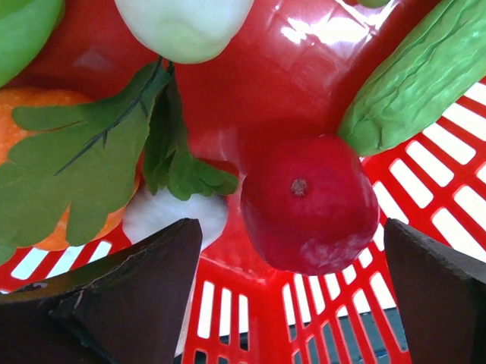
(1) Relative to the gripper in the camera image, which side does the green leaf leave unoccupied, right or left?
Solution: right
(2) Zoomed in at the top of this image and scrolling down, which of the white radish or the green leaf comes into view first?
Solution: the white radish
(3) If the image were wrongly displayed as its mirror image, which way would one look from the white radish to find the green leaf, right or left?
Solution: right
(4) Sweeping a sheet leftward across the whole view, which ends up covered first: the white radish or the red fruit at pixel 305,205?
Solution: the red fruit
